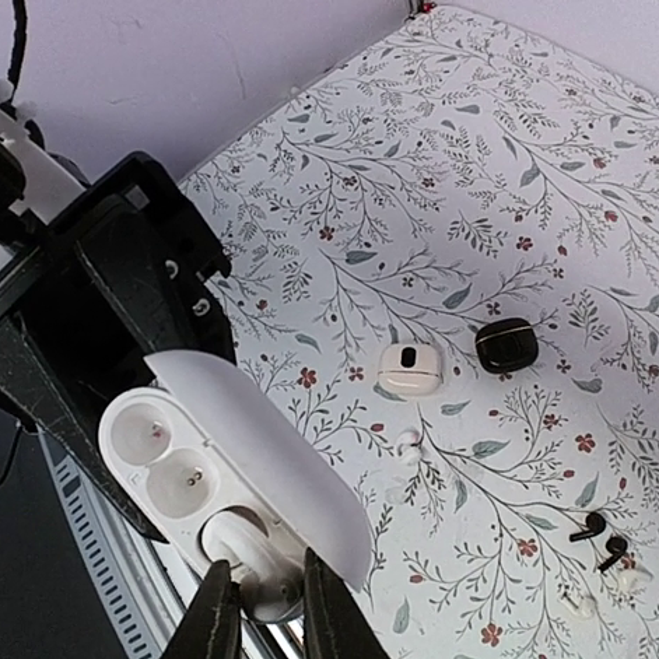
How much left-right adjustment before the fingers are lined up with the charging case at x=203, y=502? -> Left 1.5 centimetres.
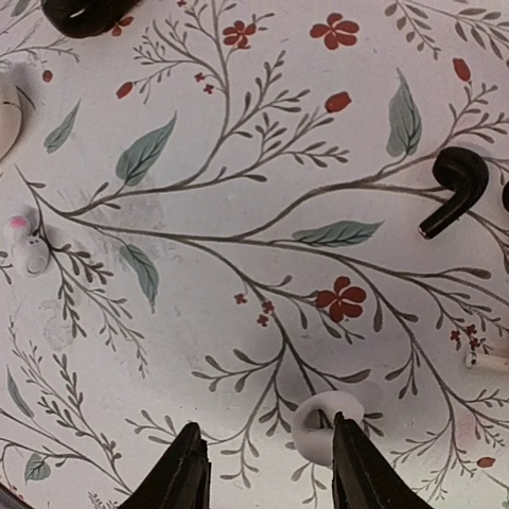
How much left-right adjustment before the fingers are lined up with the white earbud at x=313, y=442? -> Right 1.6 centimetres.
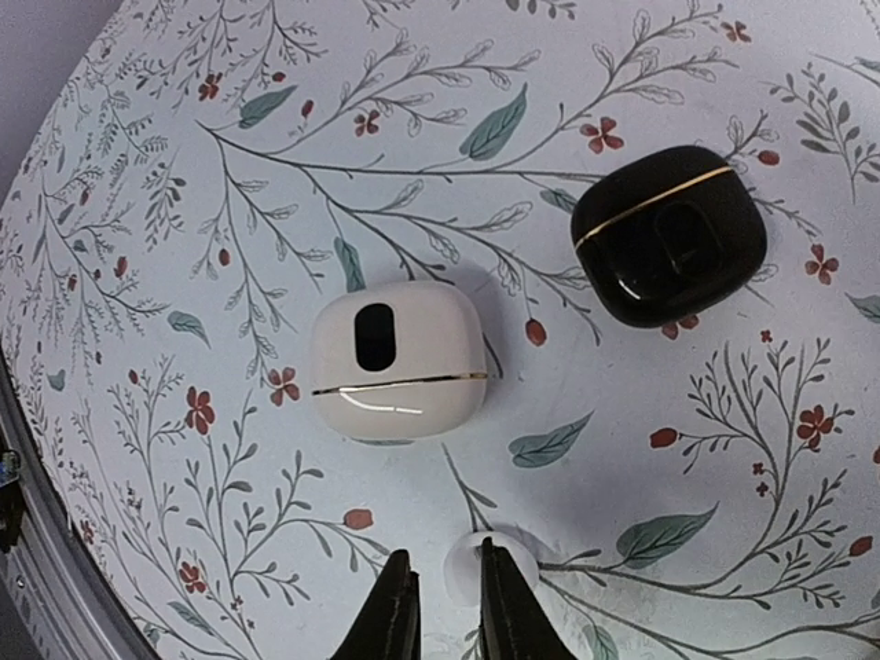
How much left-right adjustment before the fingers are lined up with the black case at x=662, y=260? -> Right 5.4 centimetres.
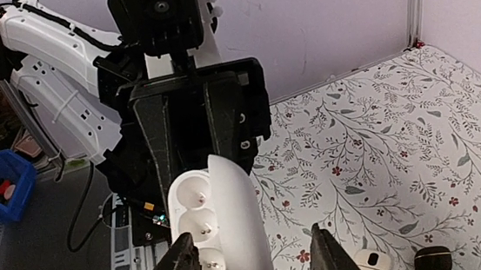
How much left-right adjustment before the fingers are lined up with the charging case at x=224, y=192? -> Left 1.0 centimetres.
